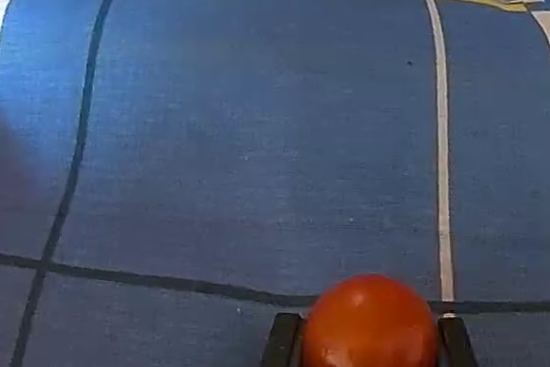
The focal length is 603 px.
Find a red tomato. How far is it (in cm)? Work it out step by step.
Pixel: (372, 351)
Edges: (301, 351), (437, 356)
Size in pixels = sqrt((437 - 301)**2 + (356 - 351)**2) = 136 px
Real size ~ 2.5 cm
Distance from the camera = focal length * real size / size in pixels = 603 * 2.5 / 136 = 11.1 cm
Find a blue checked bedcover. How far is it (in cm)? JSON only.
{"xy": [223, 122], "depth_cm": 15.2}
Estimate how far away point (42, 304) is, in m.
0.120
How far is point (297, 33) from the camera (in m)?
0.167
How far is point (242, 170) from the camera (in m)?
0.146
